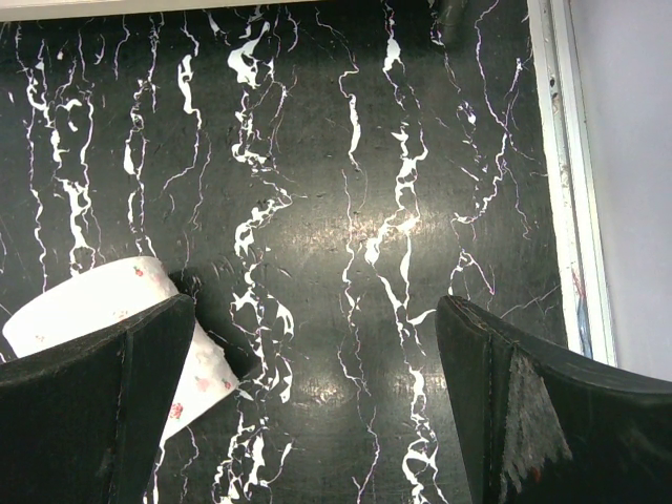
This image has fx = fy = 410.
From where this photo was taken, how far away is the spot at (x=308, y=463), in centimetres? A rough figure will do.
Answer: 33 centimetres
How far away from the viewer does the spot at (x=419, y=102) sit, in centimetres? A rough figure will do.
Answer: 33 centimetres
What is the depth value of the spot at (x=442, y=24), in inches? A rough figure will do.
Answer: 13 inches
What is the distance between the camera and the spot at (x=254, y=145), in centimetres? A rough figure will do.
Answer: 35 centimetres
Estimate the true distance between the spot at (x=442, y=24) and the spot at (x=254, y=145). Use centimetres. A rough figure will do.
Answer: 18 centimetres
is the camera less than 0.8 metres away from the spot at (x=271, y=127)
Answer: yes
